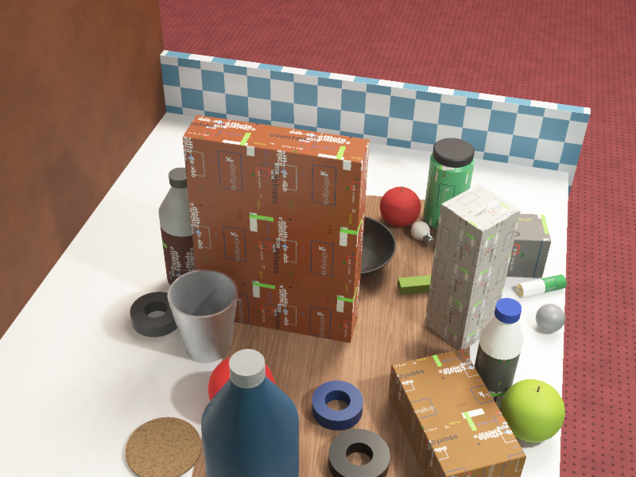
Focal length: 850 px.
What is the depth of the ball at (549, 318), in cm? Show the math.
True span ≈ 3.8 cm
Edge pixels: (536, 318), (564, 318)
Span in pixels = 564 − 536 = 28 px
Depth = focal length × true span ÷ span in pixels = 850 × 3.8 ÷ 28 = 115.4 cm
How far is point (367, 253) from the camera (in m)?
1.290
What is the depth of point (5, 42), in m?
1.043
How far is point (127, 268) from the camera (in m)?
1.262
